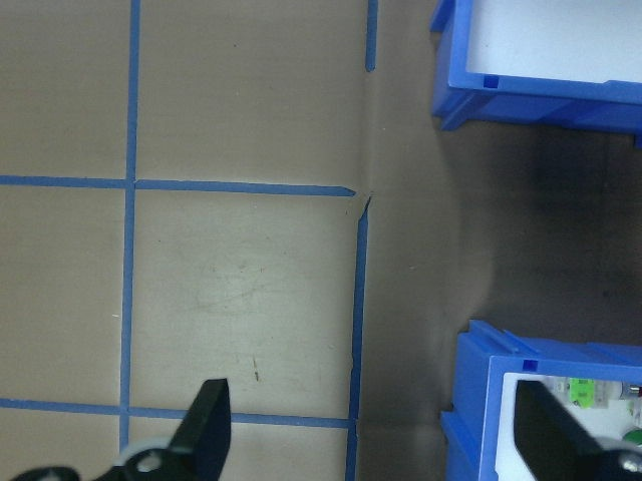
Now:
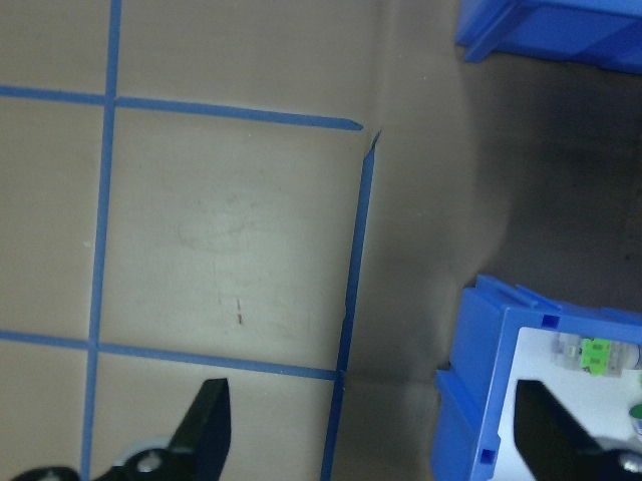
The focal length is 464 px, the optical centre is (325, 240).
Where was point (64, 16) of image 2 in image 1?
[87, 116]
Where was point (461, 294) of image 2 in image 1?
[457, 339]
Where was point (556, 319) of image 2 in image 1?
[535, 363]
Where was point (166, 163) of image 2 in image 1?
[182, 238]
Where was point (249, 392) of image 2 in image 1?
[270, 444]
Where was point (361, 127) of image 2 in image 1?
[354, 193]
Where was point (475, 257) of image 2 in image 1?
[467, 303]
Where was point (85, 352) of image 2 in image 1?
[117, 417]
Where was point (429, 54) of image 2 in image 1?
[410, 126]
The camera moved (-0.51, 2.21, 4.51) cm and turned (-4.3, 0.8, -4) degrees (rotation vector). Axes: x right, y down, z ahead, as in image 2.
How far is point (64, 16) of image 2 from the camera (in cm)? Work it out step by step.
In image 1: (87, 116)
Lens distortion: small
Without the rotation = (87, 116) rotated by (4.3, -0.8, 4) degrees = (83, 60)
Disparity in y = 60 - 16 = 44 px
Pixels from centre = 60 - 240 = -180 px
Depth = (focal length * move down - pixels from centre * move ahead) / disparity = (464 * 2.21 - (-180) * 4.51) / 44 = (1025.44 - (-811.8)) / 44 = 1837.24 / 44 = 41.8 cm
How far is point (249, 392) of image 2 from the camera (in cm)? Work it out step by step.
In image 1: (270, 444)
Lens distortion: small
Without the rotation = (270, 444) rotated by (4.3, -0.8, 4) degrees = (253, 400)
Disparity in y = 400 - 392 = 8 px, too small to triangulate
Depth by eye: about 44.0 cm
